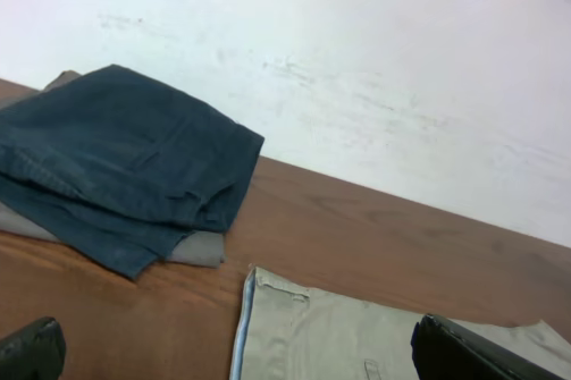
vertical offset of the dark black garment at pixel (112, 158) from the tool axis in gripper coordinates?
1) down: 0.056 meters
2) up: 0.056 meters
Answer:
1
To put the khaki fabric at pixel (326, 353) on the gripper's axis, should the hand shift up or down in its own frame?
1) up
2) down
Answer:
2
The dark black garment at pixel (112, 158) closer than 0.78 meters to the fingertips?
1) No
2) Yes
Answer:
2
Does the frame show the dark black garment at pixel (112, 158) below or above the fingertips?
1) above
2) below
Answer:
1
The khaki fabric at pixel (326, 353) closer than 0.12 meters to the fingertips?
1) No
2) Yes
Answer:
1
